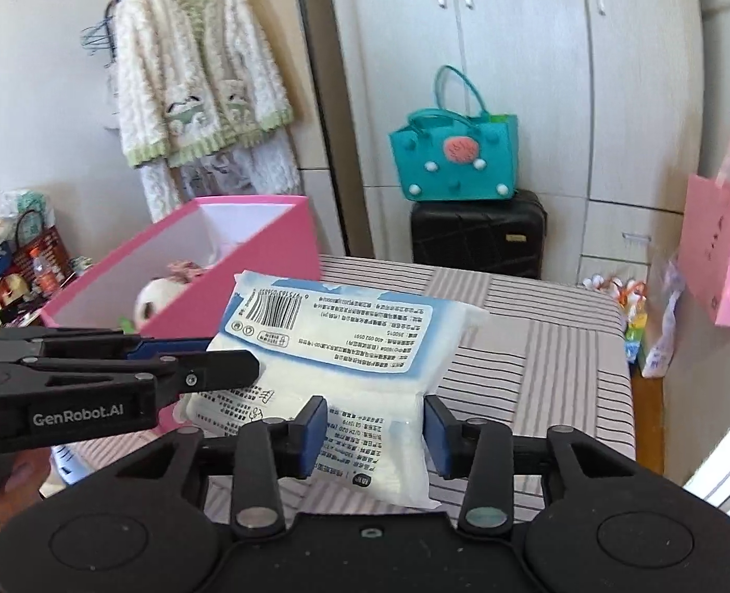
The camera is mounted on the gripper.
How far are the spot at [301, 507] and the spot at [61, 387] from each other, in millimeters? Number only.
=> 193
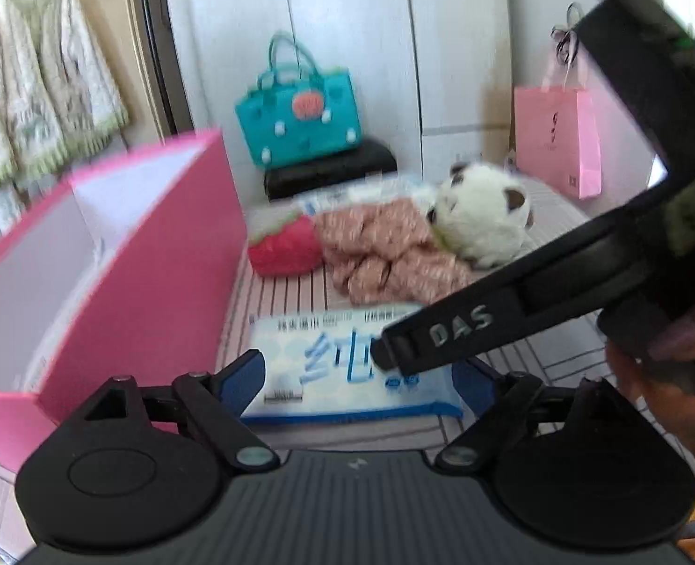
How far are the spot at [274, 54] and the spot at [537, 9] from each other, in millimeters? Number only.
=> 773
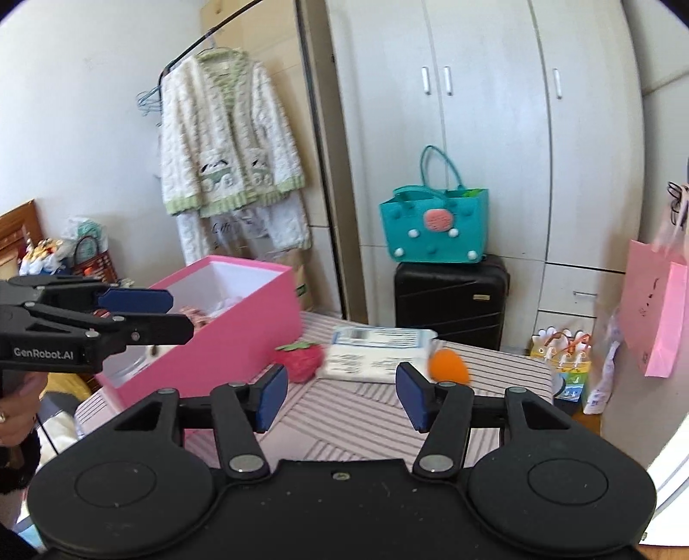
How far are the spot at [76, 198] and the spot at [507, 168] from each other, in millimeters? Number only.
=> 1700
